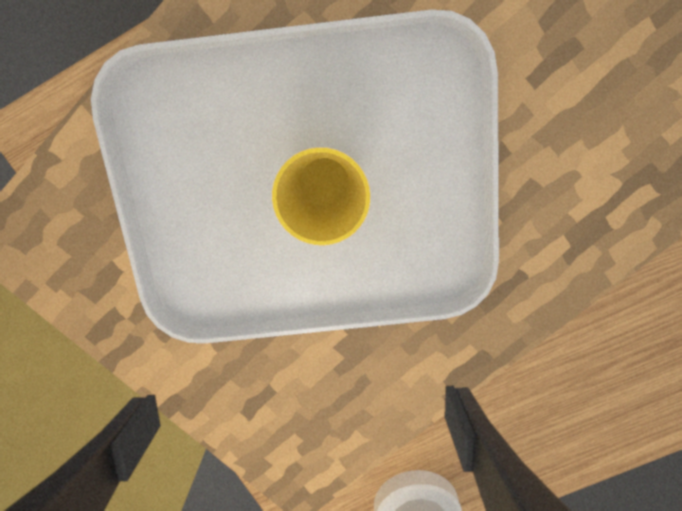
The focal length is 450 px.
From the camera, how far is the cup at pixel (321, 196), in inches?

14.6in

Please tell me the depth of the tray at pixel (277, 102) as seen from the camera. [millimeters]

352mm

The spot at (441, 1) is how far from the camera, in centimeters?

33.5cm

